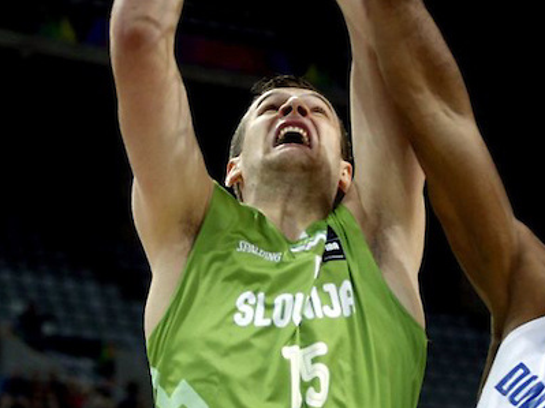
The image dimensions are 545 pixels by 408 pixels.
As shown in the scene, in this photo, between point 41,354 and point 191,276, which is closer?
point 191,276

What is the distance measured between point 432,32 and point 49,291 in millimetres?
14652

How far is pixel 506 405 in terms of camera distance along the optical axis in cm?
328

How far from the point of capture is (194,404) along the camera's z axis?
3.16 metres

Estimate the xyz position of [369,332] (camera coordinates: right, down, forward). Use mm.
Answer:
(209, 276, 3248)

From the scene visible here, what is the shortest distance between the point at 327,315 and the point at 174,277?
14.1 inches

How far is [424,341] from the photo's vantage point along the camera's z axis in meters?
3.41

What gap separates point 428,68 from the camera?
3.40 metres

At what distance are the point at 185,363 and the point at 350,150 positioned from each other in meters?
0.97

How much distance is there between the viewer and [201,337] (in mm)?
3225

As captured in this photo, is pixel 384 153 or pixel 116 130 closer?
pixel 384 153

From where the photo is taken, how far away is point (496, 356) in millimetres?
3427

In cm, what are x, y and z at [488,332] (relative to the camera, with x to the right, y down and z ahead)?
(287, 172, 1997)

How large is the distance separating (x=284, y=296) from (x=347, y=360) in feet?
0.67

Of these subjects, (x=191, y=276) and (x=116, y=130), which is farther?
(x=116, y=130)

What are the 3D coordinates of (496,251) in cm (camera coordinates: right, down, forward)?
(52, 11, 347)

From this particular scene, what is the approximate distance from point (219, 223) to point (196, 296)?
188mm

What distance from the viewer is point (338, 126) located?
145 inches

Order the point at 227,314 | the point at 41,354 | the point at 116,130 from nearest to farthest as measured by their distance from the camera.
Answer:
the point at 227,314 < the point at 41,354 < the point at 116,130

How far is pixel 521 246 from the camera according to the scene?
3523mm

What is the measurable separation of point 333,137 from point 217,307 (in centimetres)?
57

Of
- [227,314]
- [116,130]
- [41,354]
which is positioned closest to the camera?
[227,314]

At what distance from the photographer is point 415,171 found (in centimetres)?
358
